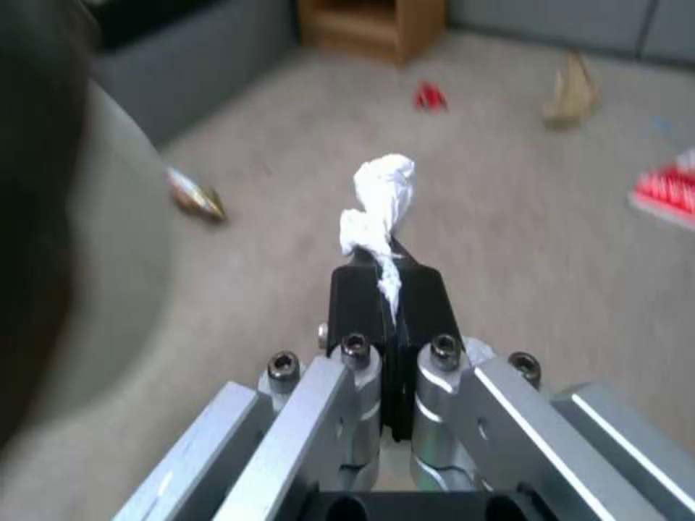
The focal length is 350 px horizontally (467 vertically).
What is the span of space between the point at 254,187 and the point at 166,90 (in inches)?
13.52

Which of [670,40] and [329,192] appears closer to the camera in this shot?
[329,192]

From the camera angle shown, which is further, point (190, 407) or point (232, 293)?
point (232, 293)

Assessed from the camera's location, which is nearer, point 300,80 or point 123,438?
point 123,438

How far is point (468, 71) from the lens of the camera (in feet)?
3.49

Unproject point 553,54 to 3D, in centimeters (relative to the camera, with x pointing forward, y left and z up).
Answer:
(108.8, -62.4, 44.8)

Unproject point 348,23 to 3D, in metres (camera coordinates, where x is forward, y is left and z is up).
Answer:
(1.183, 0.002, 0.564)

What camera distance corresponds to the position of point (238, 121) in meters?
0.98

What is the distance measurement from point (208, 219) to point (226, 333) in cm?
26.3

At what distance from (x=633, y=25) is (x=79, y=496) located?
1.43 m

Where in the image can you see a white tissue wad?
(380, 198)

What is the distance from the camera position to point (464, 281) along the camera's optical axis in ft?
1.88

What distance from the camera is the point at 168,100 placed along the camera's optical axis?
3.011 ft

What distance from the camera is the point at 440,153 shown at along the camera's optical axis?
0.81 m

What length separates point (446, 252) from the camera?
619 millimetres

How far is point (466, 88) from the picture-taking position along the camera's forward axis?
1.00 metres

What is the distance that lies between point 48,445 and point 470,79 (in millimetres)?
1091

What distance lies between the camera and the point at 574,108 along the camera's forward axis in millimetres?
864
